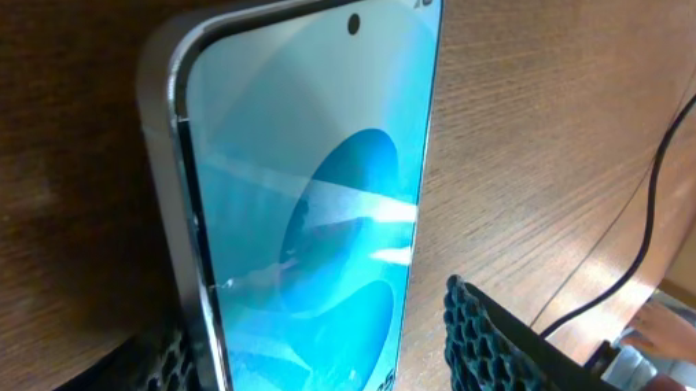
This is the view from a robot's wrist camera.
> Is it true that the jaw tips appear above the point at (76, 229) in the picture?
no
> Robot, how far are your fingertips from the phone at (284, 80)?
52 mm
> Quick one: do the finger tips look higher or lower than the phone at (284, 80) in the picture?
lower
